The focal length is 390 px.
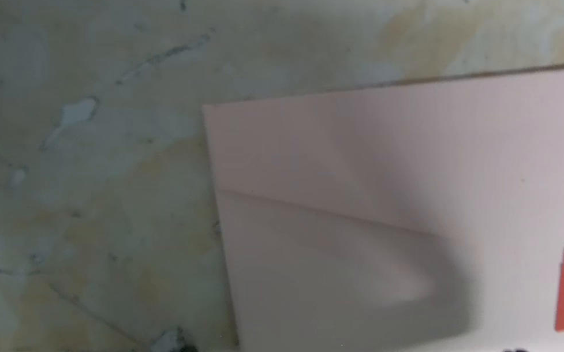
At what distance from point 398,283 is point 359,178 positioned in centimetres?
2.9

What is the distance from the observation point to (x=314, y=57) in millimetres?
84

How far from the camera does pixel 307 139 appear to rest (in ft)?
0.290

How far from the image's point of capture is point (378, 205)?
0.303 ft

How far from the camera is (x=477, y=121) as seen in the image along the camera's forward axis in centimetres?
8.6

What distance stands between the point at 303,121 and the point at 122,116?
0.123 feet

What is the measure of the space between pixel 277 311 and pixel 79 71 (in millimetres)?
67

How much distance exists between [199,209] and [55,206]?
29 mm

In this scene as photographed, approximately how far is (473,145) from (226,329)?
0.244 feet

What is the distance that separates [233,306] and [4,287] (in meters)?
0.049

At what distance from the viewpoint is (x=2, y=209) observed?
0.312 feet

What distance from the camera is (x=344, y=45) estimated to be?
8.3 centimetres

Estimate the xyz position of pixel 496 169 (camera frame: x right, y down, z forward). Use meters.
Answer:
(0.054, -0.001, 0.089)

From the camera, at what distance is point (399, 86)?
0.277 feet

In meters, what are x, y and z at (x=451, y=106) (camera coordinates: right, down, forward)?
(0.040, -0.015, 0.085)

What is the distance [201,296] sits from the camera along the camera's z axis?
10.0cm

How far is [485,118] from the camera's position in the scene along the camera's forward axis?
0.086 m

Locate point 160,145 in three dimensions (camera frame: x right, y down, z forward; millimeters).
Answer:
(-25, -7, 90)
